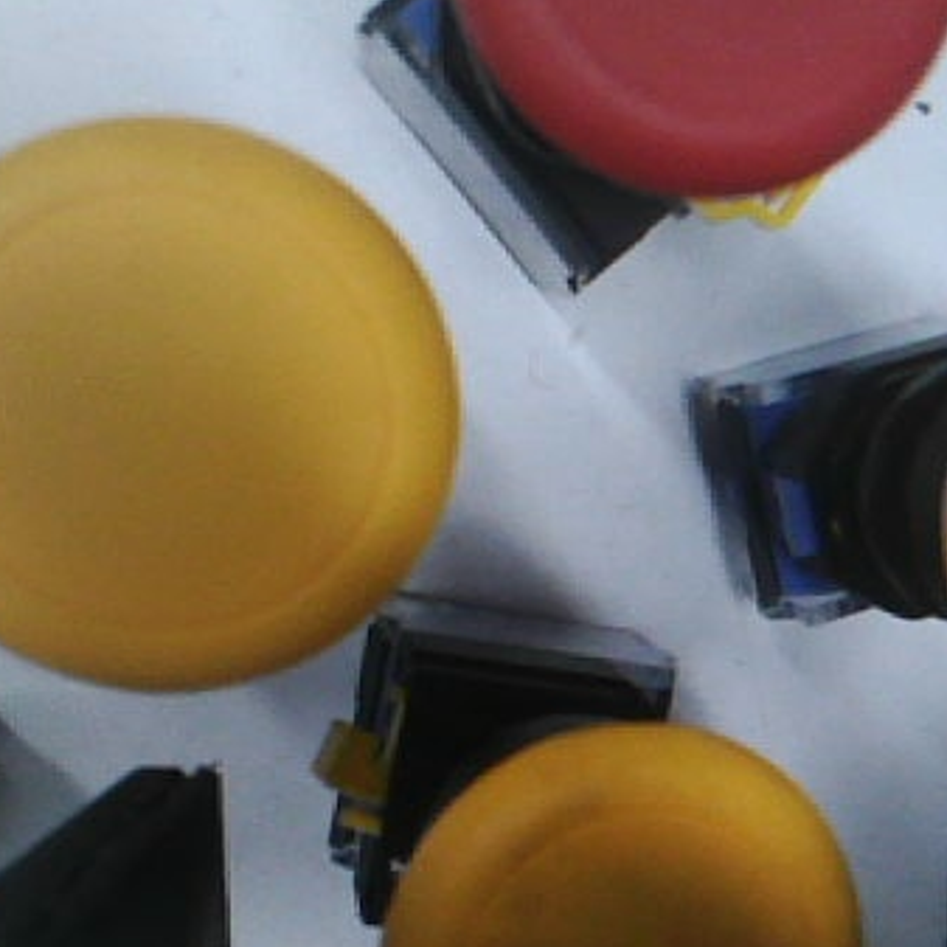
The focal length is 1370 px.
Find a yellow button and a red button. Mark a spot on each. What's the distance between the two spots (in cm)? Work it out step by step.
Yellow button: pixel (161, 392), depth ≈ 9.0 cm
Red button: pixel (698, 60), depth ≈ 9.6 cm
Gap across the image ≈ 4.3 cm
Depth gap = 9.6 - 9.0 = 0.6 cm
Straight-line distance = √(gap across the image² + depth gap²) = √(4.3² + 0.6²) = 4.3 cm
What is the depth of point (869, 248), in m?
0.18
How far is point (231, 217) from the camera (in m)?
0.09
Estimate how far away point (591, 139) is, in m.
0.10
